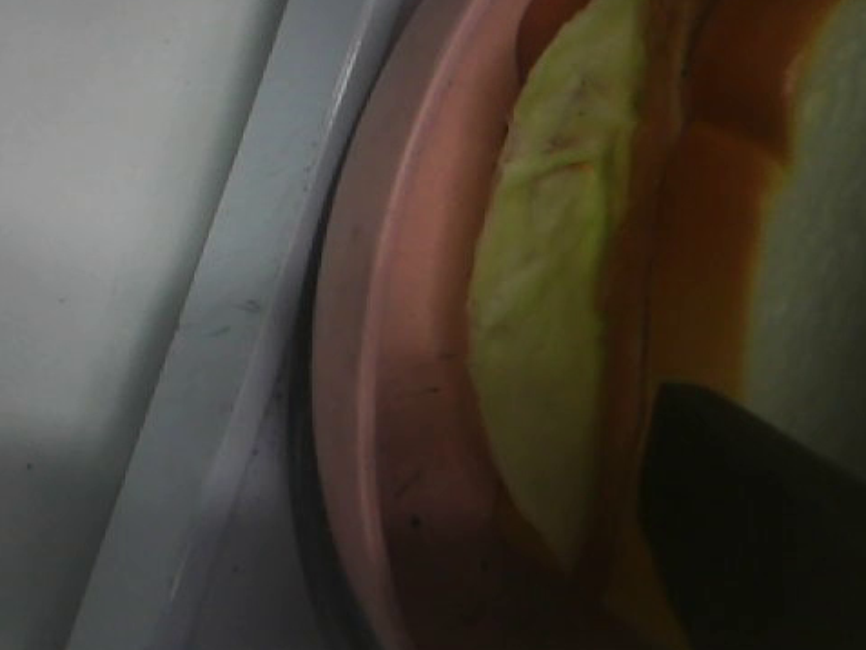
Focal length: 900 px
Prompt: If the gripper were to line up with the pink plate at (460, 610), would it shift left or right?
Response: Right

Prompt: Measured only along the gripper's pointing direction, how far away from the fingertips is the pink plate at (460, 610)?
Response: 2.0 in

